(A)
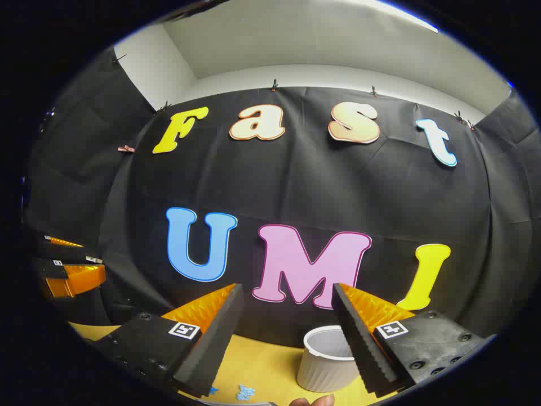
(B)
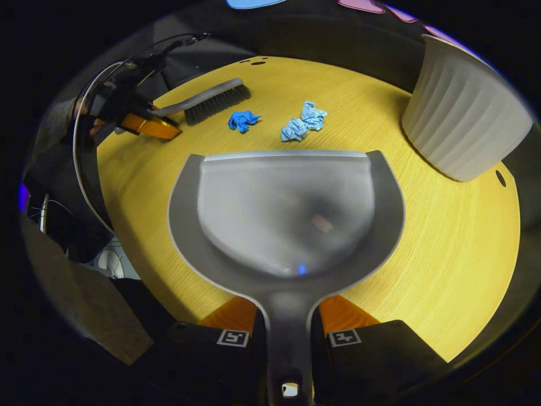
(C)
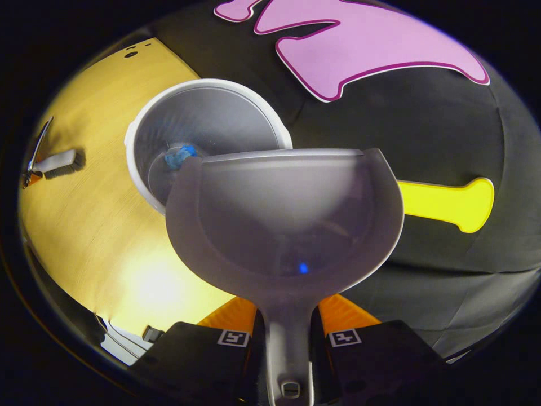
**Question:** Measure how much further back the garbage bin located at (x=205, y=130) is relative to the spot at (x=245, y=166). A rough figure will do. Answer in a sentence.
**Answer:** Depth difference is 0.11 m.

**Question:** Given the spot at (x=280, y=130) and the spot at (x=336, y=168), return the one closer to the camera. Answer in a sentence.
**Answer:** The nearer one is the spot at (x=336, y=168).

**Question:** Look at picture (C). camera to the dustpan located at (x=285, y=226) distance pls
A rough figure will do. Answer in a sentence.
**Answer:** It's 0.17 m away.

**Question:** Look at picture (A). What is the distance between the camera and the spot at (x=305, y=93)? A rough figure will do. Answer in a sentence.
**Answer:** I'd say 0.59 m.

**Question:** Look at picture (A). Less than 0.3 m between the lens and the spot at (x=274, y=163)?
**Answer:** no

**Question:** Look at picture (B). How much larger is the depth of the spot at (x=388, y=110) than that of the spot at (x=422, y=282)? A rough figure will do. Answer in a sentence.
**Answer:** The spot at (x=388, y=110) sits 0.14 m further back.

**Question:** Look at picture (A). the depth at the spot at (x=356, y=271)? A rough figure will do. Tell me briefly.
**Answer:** 0.44 m.

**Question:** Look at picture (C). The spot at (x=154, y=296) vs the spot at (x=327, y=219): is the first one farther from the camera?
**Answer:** yes

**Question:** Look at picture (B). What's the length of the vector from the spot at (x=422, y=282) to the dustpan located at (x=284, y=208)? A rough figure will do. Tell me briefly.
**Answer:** Just about 0.20 m.

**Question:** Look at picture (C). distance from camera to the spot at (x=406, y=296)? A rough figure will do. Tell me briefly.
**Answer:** Around 0.40 m.

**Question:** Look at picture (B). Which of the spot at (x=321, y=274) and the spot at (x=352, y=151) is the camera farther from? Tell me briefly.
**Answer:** Farther: the spot at (x=352, y=151)

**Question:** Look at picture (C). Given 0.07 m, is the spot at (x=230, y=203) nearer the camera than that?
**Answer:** no

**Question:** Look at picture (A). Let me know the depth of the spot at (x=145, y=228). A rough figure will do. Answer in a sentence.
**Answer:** The depth is 0.60 m.

